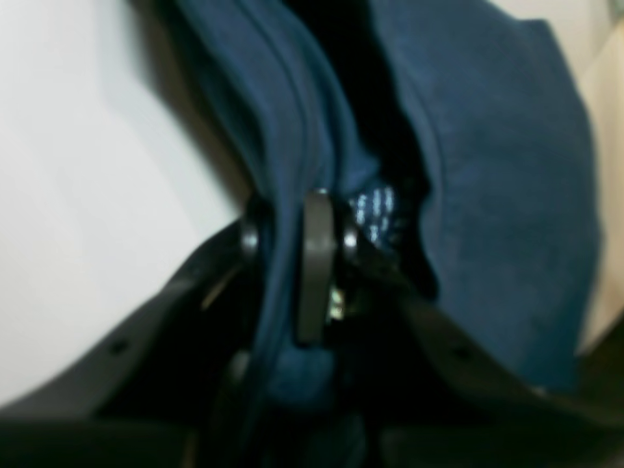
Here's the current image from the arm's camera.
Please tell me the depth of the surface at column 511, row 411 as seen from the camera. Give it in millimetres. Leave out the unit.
53
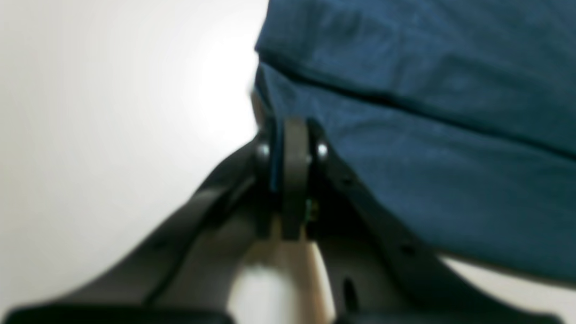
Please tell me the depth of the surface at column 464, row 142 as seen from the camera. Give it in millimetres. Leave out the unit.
165
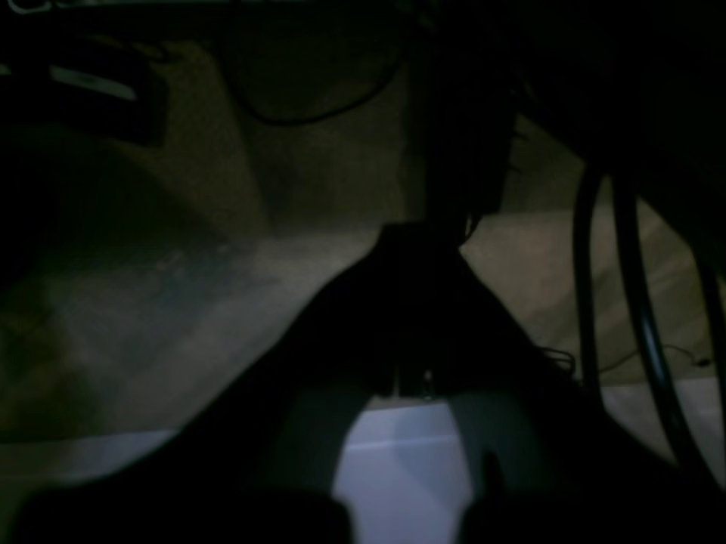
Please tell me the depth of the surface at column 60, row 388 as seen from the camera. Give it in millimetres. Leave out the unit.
1252
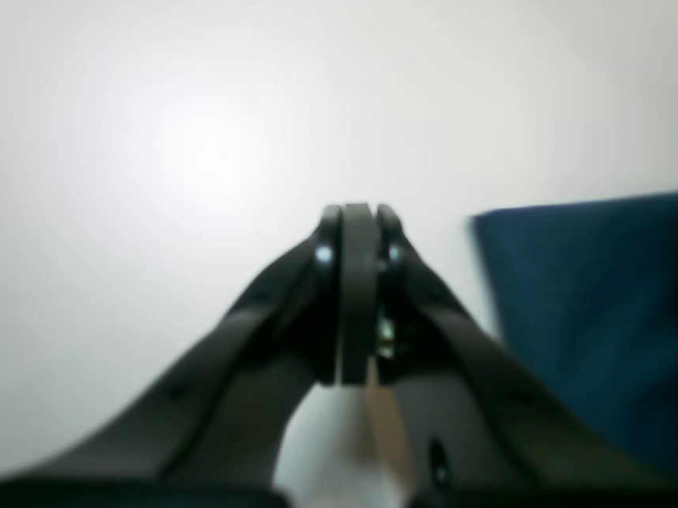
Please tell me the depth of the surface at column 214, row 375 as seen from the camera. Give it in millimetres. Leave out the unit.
64
